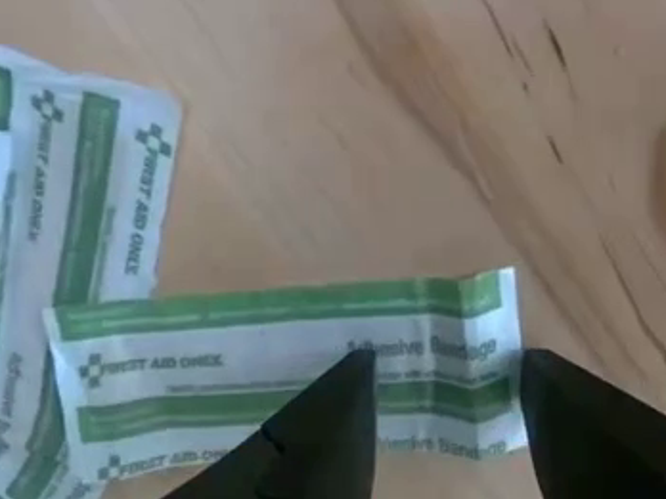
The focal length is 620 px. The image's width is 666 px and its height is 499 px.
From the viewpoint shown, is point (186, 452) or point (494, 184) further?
point (186, 452)

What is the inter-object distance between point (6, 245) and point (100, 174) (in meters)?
0.02

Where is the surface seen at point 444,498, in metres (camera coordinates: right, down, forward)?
(0.021, 0.047, 0.115)

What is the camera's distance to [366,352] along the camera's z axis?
0.10m

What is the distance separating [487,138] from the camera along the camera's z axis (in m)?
0.10

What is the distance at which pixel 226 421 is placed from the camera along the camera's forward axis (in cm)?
11.9

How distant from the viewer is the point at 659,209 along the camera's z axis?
0.09 m

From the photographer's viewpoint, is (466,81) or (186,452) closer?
(466,81)

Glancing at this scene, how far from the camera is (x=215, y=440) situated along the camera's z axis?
0.396 ft

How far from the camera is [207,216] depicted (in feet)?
0.36

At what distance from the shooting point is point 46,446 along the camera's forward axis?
12.7cm

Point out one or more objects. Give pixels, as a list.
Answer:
- green-striped strip (295, 377)

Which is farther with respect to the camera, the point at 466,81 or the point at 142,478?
the point at 142,478

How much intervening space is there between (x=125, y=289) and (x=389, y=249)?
49 mm

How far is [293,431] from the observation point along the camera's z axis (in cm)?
7.4

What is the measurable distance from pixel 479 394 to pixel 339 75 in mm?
59

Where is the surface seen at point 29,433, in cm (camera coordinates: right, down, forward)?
(-5.9, 3.6, 12.8)

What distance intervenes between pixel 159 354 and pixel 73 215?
0.03 meters
